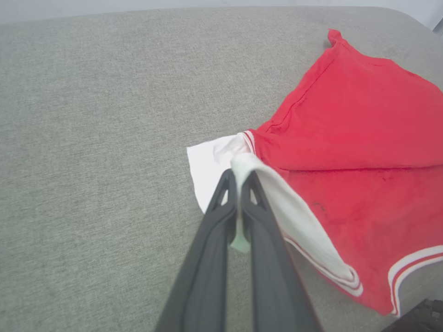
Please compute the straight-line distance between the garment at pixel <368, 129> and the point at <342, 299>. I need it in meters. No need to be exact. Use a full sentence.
As the crow flies, the garment at pixel <368, 129> to the point at <342, 299> is 0.19 meters.
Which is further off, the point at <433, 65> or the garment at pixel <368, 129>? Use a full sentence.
Of the point at <433, 65> and the garment at pixel <368, 129>, the one farther from the camera is the point at <433, 65>.
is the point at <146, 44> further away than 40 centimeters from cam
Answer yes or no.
no
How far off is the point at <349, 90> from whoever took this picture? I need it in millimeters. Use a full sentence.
The point at <349, 90> appears at a camera distance of 281 millimeters.
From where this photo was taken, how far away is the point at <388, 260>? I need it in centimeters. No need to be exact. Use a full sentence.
The range from the camera to the point at <388, 260> is 19 centimeters.
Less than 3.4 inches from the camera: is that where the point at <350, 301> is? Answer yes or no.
no
